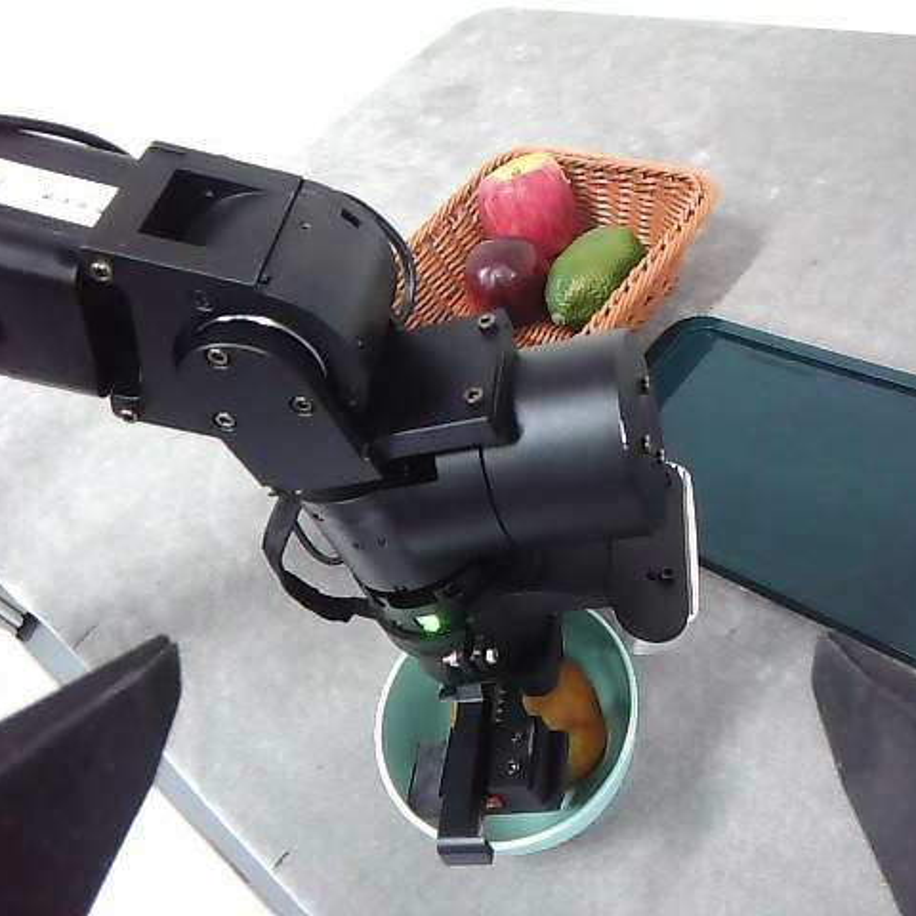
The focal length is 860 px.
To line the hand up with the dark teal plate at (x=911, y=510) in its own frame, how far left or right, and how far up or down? right: 21.2 cm; down: 11.4 cm
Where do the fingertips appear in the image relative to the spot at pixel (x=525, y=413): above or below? below
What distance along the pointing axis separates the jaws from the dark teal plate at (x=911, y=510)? ~29.8 cm
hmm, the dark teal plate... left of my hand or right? right
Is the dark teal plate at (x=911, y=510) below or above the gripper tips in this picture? above
